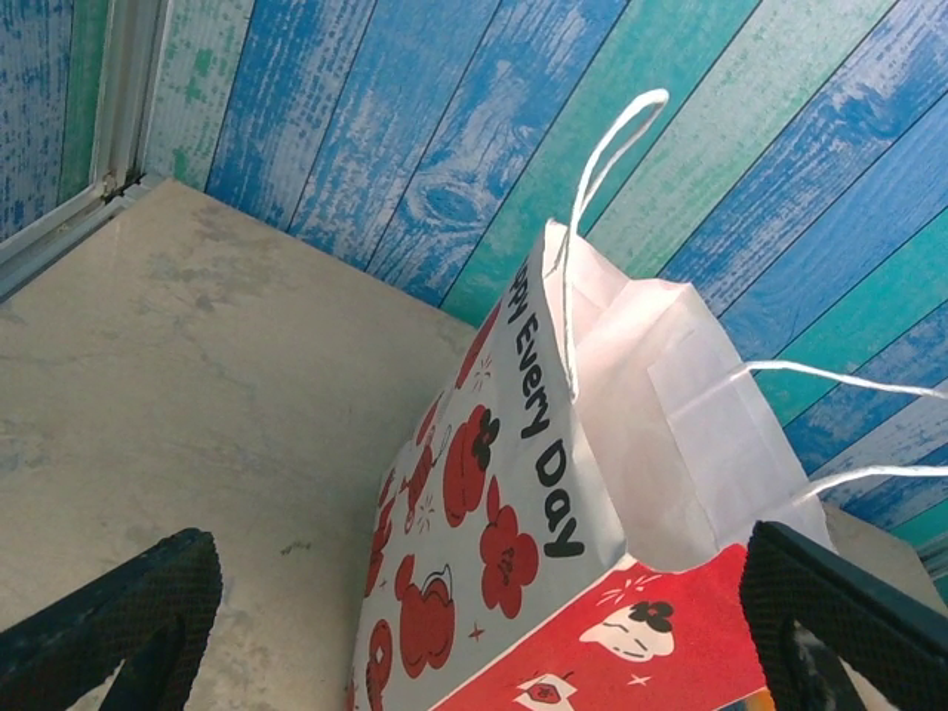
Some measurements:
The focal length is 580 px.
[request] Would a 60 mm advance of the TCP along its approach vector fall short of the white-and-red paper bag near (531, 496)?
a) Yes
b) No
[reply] a)
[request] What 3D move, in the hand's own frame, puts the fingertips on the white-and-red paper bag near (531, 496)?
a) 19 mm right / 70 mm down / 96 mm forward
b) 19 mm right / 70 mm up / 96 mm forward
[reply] a)
